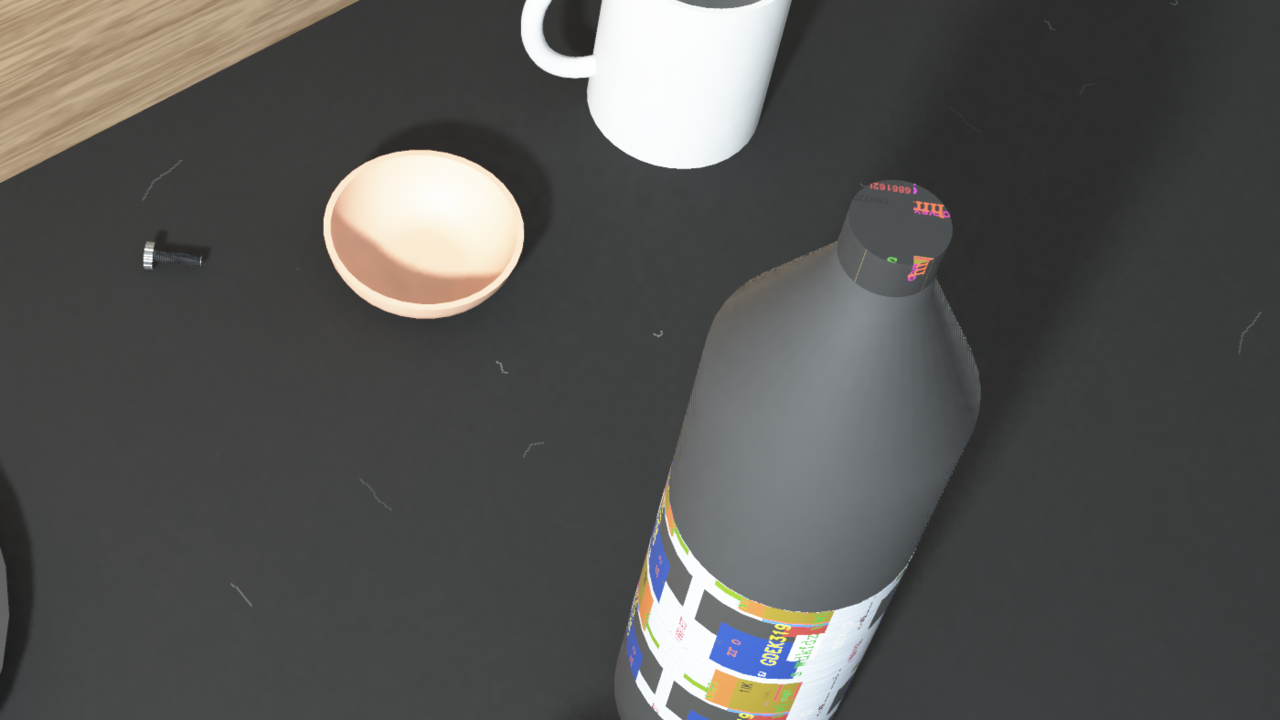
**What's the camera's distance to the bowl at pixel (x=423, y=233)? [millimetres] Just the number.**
971

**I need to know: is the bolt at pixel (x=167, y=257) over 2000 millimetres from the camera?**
no

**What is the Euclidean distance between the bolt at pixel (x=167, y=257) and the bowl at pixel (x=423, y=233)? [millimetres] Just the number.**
113

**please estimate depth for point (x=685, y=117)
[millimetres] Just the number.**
985

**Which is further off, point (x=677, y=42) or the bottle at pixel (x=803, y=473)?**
point (x=677, y=42)

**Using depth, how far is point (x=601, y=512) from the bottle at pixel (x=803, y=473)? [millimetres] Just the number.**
266

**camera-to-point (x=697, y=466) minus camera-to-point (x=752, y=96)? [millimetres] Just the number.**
-298

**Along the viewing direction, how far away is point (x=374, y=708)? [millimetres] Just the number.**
846

